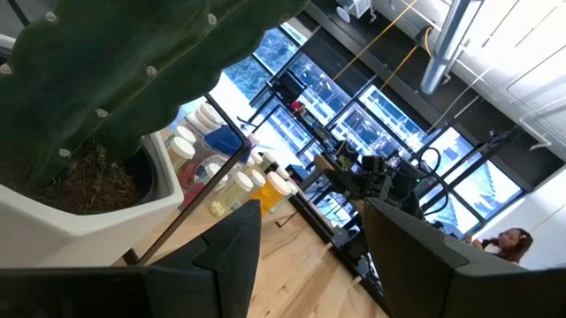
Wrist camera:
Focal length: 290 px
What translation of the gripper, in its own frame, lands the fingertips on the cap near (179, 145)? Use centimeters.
Move the gripper 11.8 cm to the left, 2.8 cm down and 18.1 cm forward.
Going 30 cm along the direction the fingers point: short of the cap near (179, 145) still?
no
